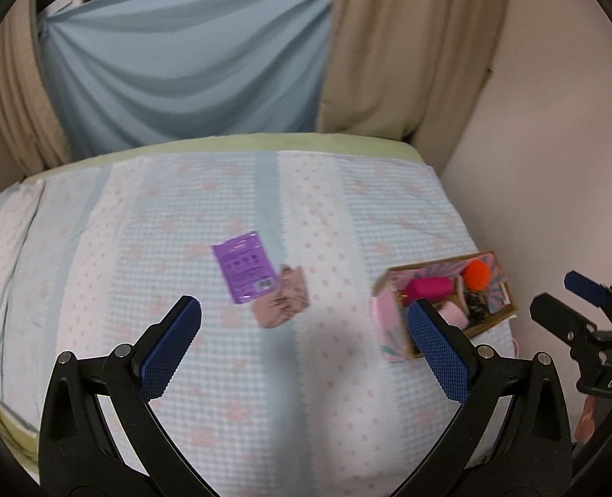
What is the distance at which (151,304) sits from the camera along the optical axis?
0.432m

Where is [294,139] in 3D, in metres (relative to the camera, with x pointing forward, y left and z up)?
(0.771, 0.038, 0.367)

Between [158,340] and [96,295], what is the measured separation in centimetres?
56.0

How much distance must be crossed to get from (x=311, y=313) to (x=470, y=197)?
64.5cm

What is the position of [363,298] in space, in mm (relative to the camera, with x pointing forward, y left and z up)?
(499, -121, -104)

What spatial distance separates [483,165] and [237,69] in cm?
86.9

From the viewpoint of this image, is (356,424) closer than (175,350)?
No

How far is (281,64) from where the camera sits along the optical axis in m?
0.676

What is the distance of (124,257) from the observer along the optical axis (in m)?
0.480

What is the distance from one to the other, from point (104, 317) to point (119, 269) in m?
0.126

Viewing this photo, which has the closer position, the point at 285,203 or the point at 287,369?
the point at 287,369

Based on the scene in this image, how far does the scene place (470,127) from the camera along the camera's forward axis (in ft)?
1.968

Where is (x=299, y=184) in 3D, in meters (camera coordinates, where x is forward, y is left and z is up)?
(0.675, 0.018, 0.180)

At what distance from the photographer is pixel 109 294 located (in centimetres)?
42.2

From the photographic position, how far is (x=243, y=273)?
0.504 m

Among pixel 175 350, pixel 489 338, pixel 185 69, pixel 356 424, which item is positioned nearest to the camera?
pixel 175 350

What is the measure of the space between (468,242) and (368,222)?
0.326 metres

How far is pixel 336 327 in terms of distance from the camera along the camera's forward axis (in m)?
0.458

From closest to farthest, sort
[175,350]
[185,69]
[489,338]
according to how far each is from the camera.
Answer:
[175,350], [489,338], [185,69]

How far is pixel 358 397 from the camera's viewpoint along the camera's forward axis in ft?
1.242

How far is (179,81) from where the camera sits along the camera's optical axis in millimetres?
615

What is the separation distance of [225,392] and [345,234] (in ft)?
1.432

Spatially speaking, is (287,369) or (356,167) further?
(356,167)
